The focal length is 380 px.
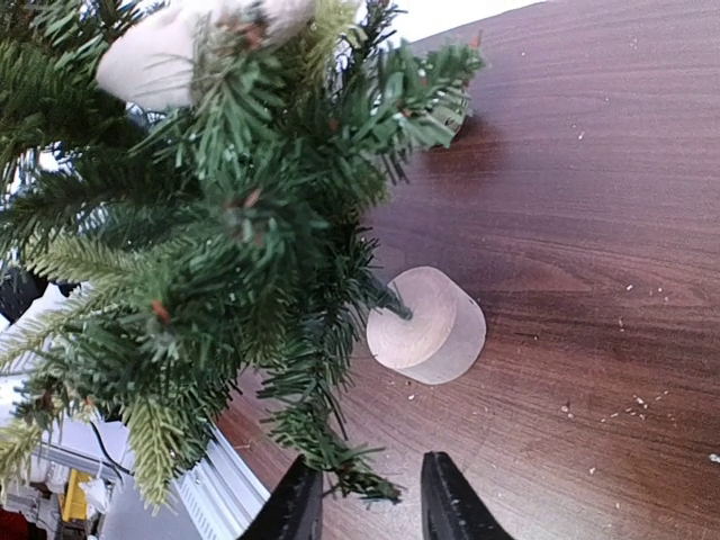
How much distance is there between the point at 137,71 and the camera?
0.079 metres

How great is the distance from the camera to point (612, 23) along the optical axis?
1.023 feet

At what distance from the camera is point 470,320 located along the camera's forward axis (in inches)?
10.03

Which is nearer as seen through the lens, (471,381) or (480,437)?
(480,437)

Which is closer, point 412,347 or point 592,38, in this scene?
point 412,347

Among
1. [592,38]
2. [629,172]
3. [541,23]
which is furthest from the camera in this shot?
[541,23]

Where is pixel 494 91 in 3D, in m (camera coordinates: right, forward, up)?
(0.149, 0.394, 0.204)

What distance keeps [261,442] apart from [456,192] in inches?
13.08

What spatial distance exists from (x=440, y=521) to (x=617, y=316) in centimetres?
20.1

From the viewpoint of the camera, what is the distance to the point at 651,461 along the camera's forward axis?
0.154m

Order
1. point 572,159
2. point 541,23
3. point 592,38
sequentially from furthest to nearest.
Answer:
point 541,23
point 592,38
point 572,159

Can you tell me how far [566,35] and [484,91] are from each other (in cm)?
13.1

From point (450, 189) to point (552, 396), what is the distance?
22.5 cm

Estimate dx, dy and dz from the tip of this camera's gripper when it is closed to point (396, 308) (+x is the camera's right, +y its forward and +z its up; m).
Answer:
(0.019, 0.164, 0.027)

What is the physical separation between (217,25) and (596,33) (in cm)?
44.7

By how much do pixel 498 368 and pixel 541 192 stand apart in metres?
0.150

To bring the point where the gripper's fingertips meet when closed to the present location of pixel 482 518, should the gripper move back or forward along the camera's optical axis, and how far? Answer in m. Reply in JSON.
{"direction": "back", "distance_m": 0.031}

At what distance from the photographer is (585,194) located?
264 mm

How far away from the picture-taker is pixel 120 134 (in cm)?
10.8

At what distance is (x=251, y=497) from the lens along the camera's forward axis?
0.344 m

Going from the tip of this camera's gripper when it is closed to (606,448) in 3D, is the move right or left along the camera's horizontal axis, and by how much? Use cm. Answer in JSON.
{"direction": "right", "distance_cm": 14.1}

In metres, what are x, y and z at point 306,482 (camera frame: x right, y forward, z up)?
(-0.013, 0.077, -0.049)

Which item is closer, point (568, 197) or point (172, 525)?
point (568, 197)

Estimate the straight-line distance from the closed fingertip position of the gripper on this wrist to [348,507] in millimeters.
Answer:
229

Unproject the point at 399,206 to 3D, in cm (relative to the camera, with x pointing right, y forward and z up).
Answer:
(3.7, 40.9, 6.6)

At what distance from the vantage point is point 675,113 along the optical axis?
0.228 m

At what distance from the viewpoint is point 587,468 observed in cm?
17.8
